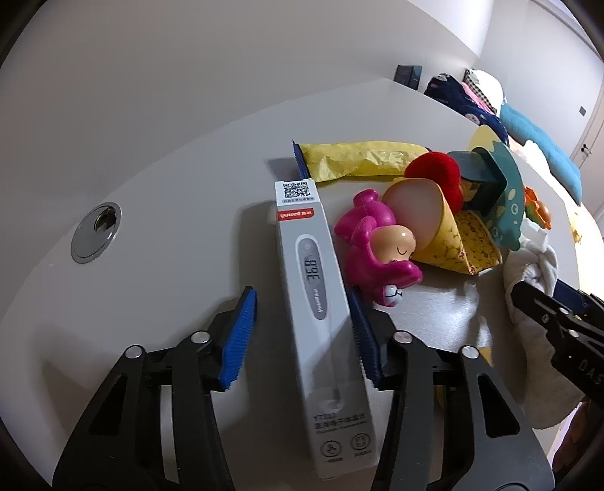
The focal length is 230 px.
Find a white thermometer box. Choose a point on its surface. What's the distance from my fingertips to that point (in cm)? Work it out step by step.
Where the fingertips would meet: at (303, 302), depth ≈ 13.1 cm
White thermometer box: at (321, 321), depth ≈ 9.3 cm
Ahead = object depth − fingertip depth = 9.3 − 13.1 = -3.8 cm
Right of the fingertips ≈ 0.8 cm
Down from the fingertips ≈ -0.1 cm
Total distance = √(ahead² + right² + down²) = √((-3.8)² + 0.8² + (-0.1)²) = 3.9 cm
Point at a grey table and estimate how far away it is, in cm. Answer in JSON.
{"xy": [170, 226], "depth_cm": 14.8}
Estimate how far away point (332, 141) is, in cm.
21.7
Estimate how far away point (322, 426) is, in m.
0.07
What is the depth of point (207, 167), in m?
0.19
